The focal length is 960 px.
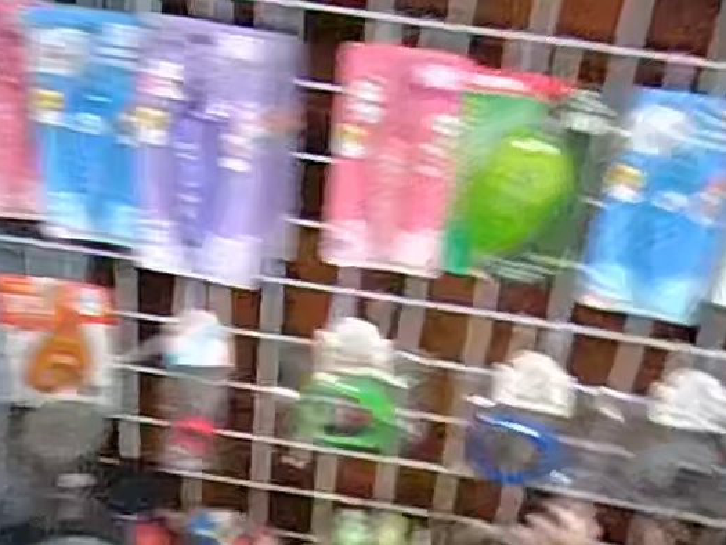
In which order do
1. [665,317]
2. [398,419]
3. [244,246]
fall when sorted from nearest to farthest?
[244,246] → [665,317] → [398,419]

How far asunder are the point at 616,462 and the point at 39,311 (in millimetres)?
442

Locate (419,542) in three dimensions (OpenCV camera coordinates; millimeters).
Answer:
(42, 198, 705)

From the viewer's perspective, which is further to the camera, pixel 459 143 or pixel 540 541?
pixel 540 541

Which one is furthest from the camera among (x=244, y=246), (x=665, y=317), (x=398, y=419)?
(x=398, y=419)

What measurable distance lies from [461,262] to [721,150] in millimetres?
180

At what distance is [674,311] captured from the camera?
64.1 centimetres

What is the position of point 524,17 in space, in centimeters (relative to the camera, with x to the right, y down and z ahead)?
(9.6, -15.1, 56.8)

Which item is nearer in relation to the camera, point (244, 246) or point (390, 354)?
point (244, 246)

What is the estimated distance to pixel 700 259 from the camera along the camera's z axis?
24.26 inches

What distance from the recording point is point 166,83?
1.784 feet

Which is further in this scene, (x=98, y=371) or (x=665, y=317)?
(x=98, y=371)

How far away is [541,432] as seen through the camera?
702 millimetres

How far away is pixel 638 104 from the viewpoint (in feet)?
1.901

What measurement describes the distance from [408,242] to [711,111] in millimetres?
207

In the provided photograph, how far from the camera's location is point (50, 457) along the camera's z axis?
0.740 m

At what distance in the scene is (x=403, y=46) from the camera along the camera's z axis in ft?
1.917

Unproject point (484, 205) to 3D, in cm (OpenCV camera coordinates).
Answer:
(8.0, -4.4, 63.2)

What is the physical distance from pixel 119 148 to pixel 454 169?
0.689 ft

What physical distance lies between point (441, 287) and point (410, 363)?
0.066m

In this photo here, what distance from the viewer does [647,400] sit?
68.9 cm

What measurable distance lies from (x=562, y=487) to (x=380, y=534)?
14.1cm

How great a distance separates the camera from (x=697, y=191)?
1.950 ft
